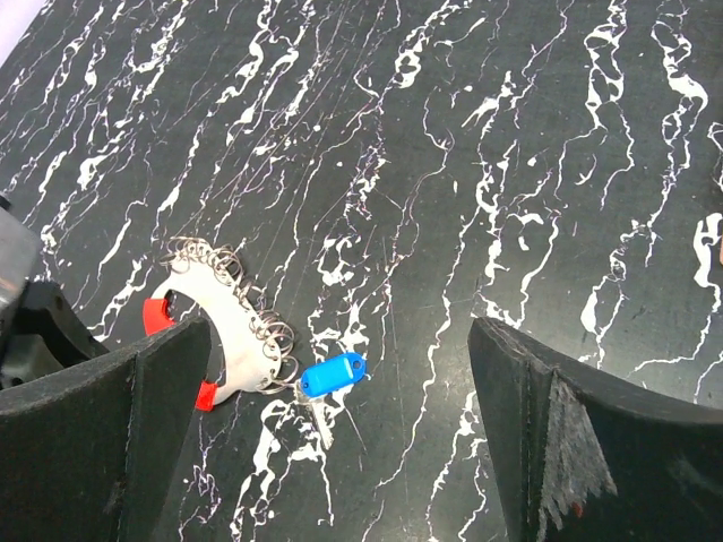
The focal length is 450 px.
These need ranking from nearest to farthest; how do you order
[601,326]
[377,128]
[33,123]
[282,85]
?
1. [601,326]
2. [377,128]
3. [282,85]
4. [33,123]

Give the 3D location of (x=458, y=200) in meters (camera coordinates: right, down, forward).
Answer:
(0.074, -0.053, 0.339)

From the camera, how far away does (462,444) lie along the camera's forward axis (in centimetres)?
27.8

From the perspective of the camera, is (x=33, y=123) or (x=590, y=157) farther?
(x=33, y=123)

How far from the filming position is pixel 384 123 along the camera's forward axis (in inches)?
15.14

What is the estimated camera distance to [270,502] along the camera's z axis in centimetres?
29.7

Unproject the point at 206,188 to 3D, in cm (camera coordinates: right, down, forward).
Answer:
(-14.4, -7.7, 41.4)

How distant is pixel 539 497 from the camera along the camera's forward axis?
0.300 feet

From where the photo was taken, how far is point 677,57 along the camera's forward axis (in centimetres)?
33.2

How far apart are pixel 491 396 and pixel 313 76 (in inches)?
15.28

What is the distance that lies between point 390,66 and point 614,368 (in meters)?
0.310

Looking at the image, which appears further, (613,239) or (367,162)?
(367,162)

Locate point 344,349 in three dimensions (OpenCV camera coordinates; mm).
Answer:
(-12, 56, 322)

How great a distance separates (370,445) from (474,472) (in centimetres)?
6.8

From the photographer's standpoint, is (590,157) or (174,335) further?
(590,157)

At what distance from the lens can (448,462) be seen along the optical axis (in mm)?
276

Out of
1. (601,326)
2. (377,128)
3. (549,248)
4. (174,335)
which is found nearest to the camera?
(174,335)

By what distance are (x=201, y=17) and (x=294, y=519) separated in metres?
0.527

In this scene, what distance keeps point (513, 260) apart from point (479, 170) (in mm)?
79

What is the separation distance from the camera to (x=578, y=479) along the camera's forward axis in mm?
78

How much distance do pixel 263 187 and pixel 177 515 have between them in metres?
0.265

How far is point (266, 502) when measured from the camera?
0.298 meters

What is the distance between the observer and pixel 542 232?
312mm
